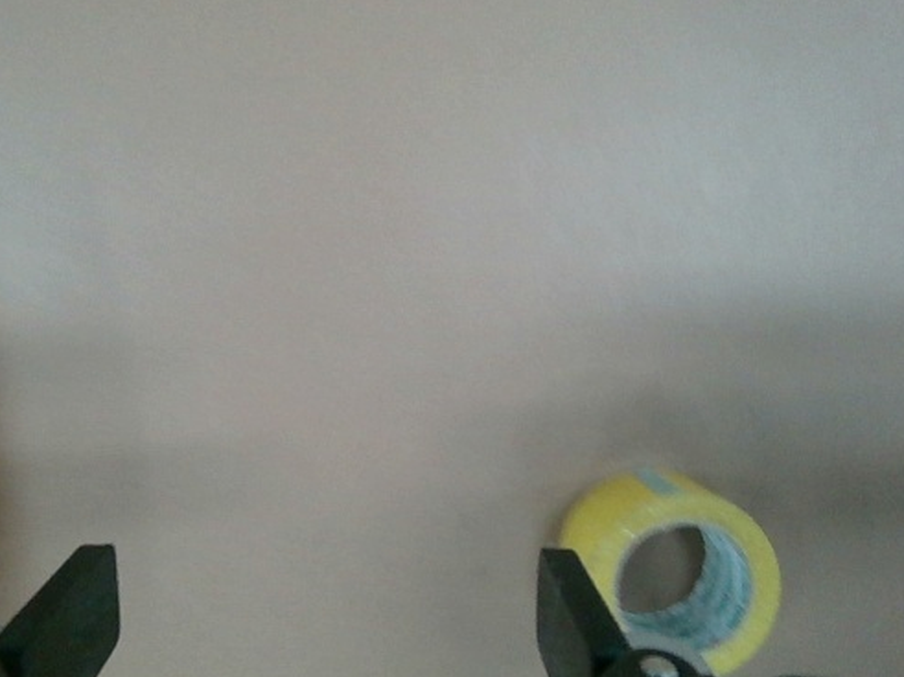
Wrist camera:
- State the distance between the gripper fingertips and the tape at (674, 571). Use a full sentence.
- The tape at (674, 571) lies roughly 34.5 centimeters from the fingertips.
